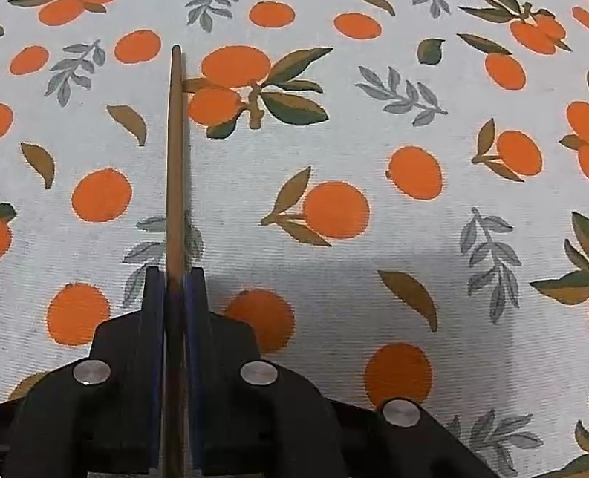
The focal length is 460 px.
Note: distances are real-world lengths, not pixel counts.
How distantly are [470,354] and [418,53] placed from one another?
0.12 m

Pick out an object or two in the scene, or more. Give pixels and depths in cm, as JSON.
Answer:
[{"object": "chopstick", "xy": [174, 153], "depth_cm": 14.9}]

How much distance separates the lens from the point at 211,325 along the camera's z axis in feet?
0.33

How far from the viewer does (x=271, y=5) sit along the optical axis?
0.623 ft

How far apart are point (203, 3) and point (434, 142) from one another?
0.395 ft

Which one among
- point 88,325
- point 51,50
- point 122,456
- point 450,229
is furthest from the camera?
point 51,50

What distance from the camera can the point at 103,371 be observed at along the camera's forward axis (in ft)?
0.25

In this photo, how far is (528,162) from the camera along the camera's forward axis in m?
0.16

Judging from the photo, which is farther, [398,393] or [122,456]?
[398,393]

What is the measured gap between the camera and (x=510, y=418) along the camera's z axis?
12.5 centimetres

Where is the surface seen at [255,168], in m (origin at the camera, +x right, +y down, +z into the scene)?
(-0.013, -0.024, 0.154)

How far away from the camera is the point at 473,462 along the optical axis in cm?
6.8

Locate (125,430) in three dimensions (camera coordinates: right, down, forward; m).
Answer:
(-0.027, 0.034, 0.070)

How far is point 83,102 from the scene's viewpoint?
160 mm

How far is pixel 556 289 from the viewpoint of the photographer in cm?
14.4

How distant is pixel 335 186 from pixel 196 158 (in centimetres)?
4.9

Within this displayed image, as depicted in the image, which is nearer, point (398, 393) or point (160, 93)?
point (398, 393)

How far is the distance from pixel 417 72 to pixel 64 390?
0.17 metres
